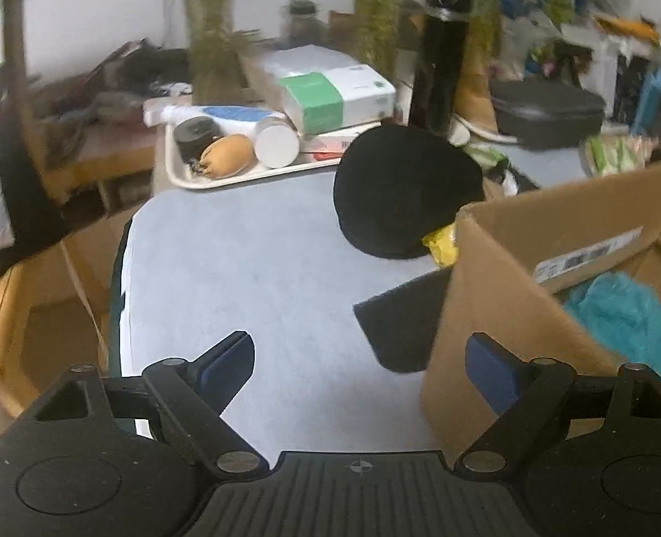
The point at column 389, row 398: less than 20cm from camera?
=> no
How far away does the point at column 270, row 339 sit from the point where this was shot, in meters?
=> 0.321m
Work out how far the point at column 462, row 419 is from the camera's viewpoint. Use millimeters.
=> 216mm
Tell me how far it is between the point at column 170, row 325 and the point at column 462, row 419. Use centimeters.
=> 24.1cm
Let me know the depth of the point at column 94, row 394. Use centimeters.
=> 8.4cm
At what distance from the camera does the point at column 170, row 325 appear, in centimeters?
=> 33.0cm
